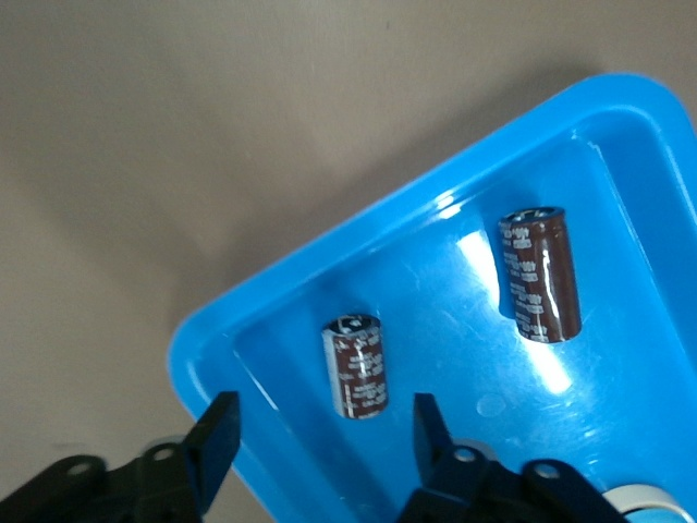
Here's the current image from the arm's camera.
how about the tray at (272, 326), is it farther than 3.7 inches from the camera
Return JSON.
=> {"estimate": true}
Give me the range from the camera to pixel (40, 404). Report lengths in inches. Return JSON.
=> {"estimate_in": 9.7}
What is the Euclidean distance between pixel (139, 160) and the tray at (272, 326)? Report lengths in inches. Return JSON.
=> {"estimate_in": 4.3}
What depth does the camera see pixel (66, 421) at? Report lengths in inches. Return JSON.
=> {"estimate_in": 9.8}
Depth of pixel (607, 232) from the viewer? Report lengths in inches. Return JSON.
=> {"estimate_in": 8.4}
